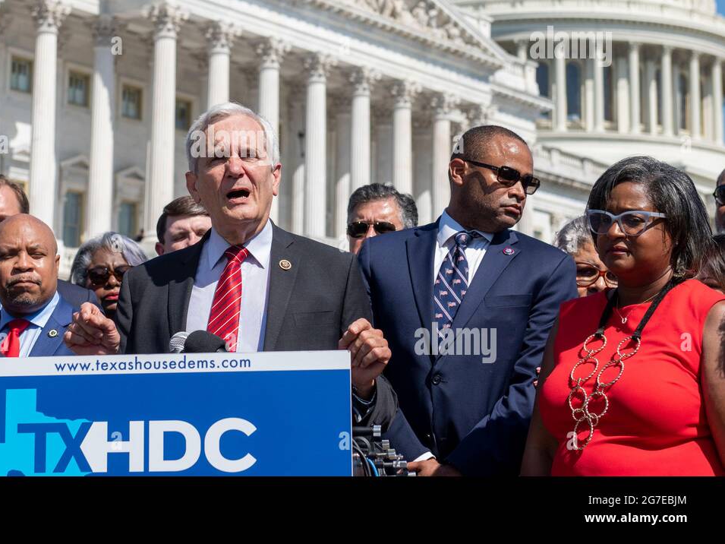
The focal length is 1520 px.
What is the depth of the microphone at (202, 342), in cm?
559.8
